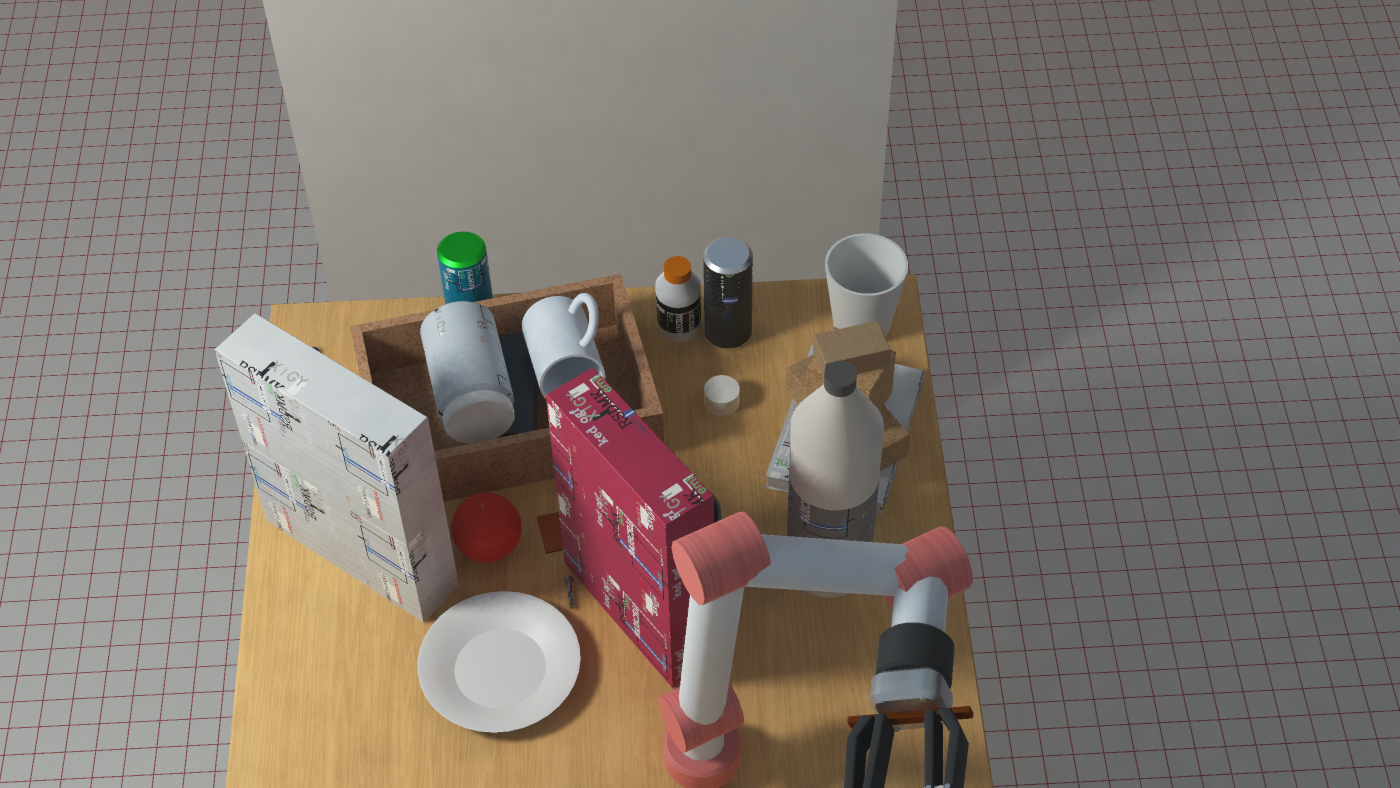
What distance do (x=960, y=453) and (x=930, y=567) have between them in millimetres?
1596

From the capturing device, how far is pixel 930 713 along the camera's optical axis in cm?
165.8

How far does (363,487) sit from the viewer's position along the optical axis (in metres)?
2.02

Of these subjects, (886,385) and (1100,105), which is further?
(1100,105)

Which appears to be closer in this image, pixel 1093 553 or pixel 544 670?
pixel 544 670

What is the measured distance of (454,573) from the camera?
2166 mm

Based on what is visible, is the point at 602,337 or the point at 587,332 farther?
the point at 602,337

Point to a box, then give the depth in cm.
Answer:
[853,347], 216.7 cm

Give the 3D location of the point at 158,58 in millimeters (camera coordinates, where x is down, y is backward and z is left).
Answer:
(-613, -3896, 989)

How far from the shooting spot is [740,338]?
236.2cm

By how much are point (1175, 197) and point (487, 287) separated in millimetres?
1700

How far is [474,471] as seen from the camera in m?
2.23

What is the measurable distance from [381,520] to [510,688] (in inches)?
8.50

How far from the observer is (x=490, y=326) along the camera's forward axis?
2261 millimetres

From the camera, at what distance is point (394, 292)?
9.659 ft

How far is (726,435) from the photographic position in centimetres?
230.2

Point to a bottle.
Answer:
(835, 462)

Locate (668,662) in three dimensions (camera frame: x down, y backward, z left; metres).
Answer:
(0.262, -2.078, 0.031)

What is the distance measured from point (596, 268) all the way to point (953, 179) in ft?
3.20
